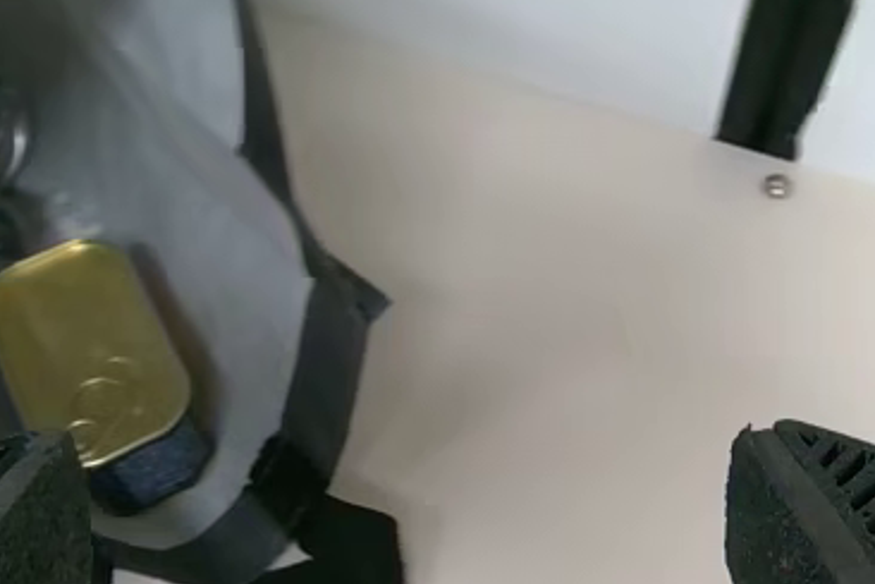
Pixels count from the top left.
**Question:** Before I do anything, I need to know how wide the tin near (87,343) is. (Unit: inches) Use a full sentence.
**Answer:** To fit around the tin near (87,343), the fingers should spread 2.3 in.

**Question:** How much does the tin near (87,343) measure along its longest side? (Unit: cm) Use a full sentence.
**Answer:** The true length of the tin near (87,343), not its pixel size, is 10.8 cm.

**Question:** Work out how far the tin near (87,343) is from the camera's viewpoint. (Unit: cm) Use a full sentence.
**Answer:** From where the picture was taken, the tin near (87,343) is about 34.3 cm away.

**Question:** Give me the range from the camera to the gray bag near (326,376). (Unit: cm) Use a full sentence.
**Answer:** The gray bag near (326,376) sits 32.6 cm from the camera.

